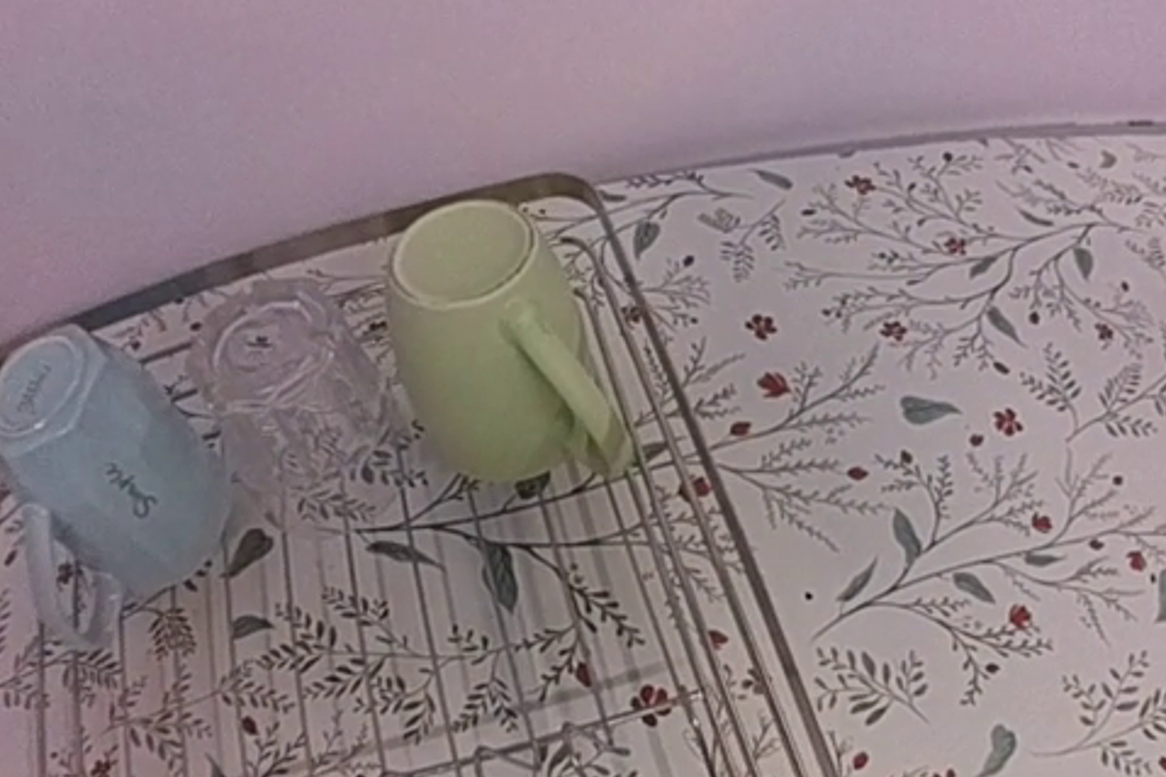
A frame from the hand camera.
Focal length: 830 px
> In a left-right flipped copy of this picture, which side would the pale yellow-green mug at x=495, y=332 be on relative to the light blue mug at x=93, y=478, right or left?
Left.
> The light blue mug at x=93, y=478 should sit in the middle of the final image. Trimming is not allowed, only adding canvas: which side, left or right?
Left.
